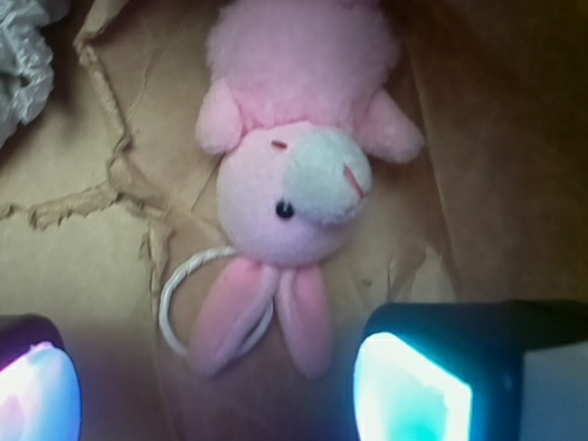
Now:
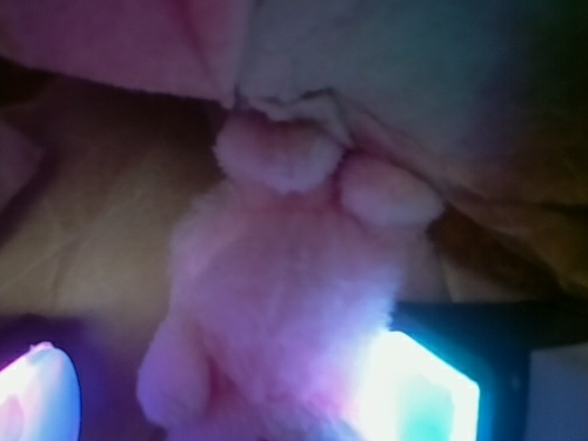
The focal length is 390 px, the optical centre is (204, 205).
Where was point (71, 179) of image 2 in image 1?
[162, 6]
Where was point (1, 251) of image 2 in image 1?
[117, 41]
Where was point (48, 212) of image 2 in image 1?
[147, 23]
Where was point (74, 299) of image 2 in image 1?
[160, 82]
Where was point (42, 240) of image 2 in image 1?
[142, 41]
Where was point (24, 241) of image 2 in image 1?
[131, 39]
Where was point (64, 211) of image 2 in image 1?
[156, 25]
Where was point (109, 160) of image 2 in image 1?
out of view
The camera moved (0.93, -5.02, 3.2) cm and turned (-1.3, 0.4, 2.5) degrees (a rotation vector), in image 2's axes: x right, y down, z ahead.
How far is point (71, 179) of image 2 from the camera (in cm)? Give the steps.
Same point in image 1: (162, 6)
Lens distortion: small
Without the rotation = (162, 6) rotated by (1.3, -0.4, -2.5) degrees = (150, -3)
Shift in y = -3 - 179 = -182 px
Pixels from centre = -3 - 205 = -208 px
Depth = (focal length × move down - pixels from centre × move ahead) / shift = (390 × (-5.02) - (-208) × 3.2) / (-182) = (-1957.8 - (-665.6)) / (-182) = -1292.2 / (-182) = 7.1 cm
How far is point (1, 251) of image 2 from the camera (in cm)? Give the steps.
Same point in image 1: (117, 41)
Lens distortion: small
Without the rotation = (117, 41) rotated by (1.3, -0.4, -2.5) degrees = (106, 34)
Shift in y = 34 - 251 = -217 px
Pixels from centre = 34 - 205 = -171 px
Depth = (focal length × move down - pixels from centre × move ahead) / shift = (390 × (-5.02) - (-171) × 3.2) / (-217) = (-1957.8 - (-547.2)) / (-217) = -1410.6 / (-217) = 6.5 cm
